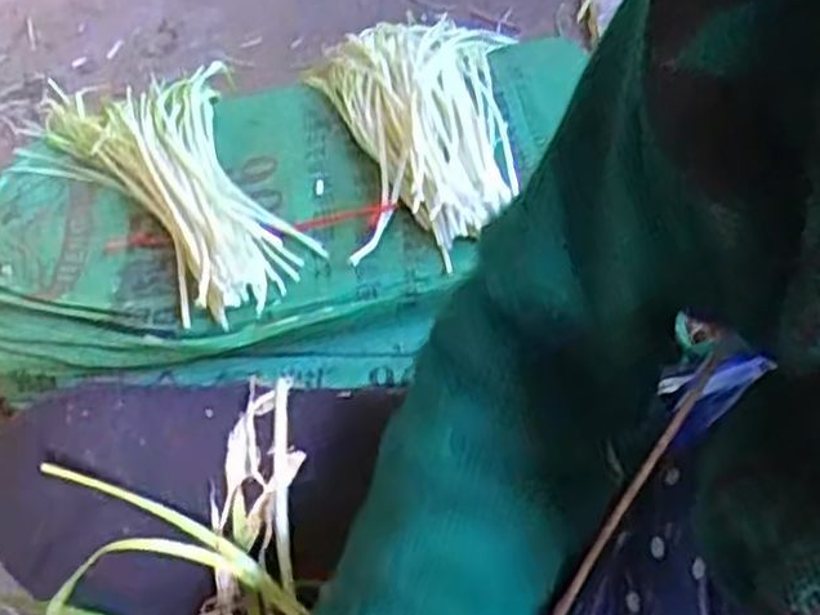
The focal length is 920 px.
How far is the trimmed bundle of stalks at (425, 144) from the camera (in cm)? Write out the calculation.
Edges: (444, 15), (446, 271)
Real size ≈ 26.7 cm
Size in the image = √((446 − 444)² + (271 − 15)²) = 256 px
Distance = focal length × real size / size in the image = 920 × 26.7 / 256 = 96.0 cm
